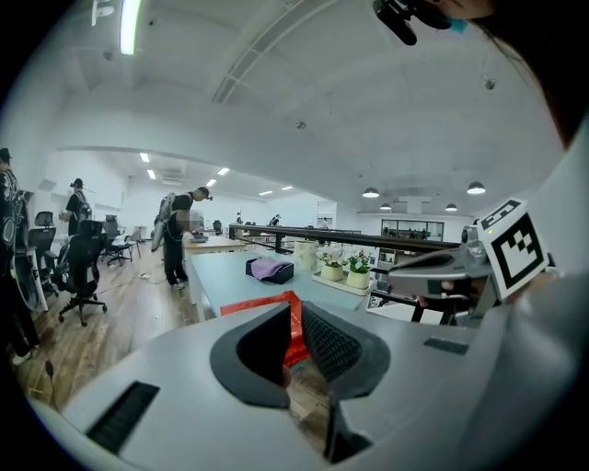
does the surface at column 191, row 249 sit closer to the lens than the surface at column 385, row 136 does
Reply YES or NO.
YES
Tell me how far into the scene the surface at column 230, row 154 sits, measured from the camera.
2.290 m
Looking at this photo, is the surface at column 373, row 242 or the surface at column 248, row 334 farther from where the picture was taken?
the surface at column 373, row 242
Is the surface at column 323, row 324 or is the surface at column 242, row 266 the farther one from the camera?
the surface at column 242, row 266
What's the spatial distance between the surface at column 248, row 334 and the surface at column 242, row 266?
0.915 m
